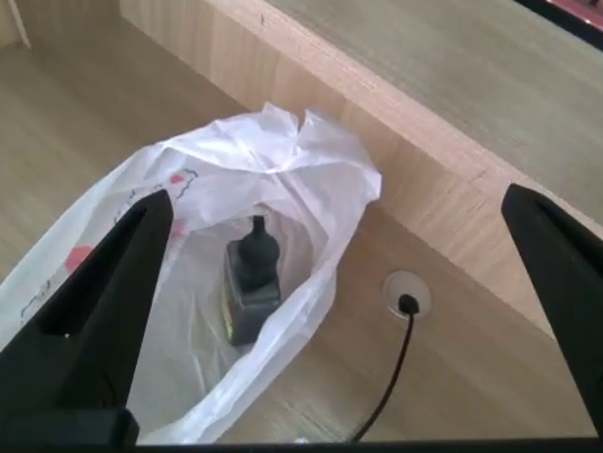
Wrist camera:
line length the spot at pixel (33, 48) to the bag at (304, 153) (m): 0.449
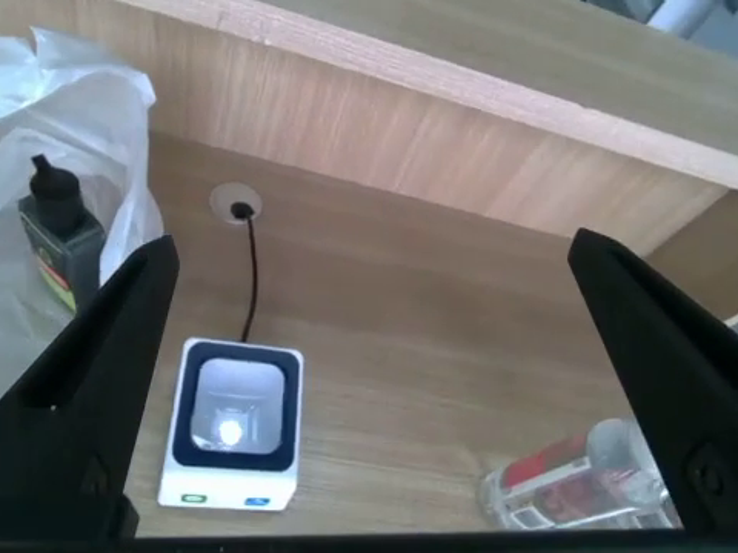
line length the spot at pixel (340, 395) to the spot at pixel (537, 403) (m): 0.215
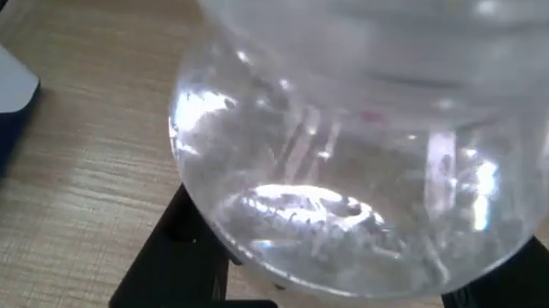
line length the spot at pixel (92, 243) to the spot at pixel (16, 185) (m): 0.056
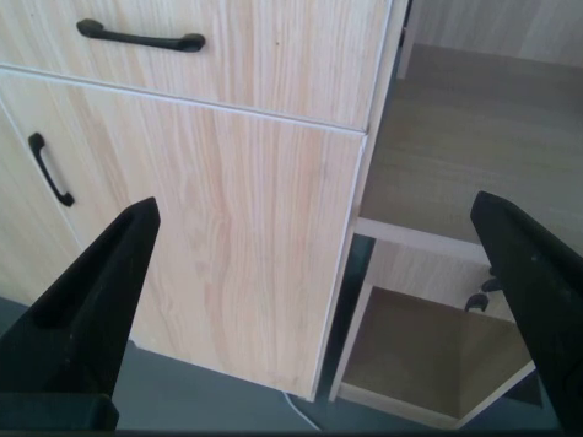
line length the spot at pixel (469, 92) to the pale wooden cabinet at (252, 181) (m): 0.397
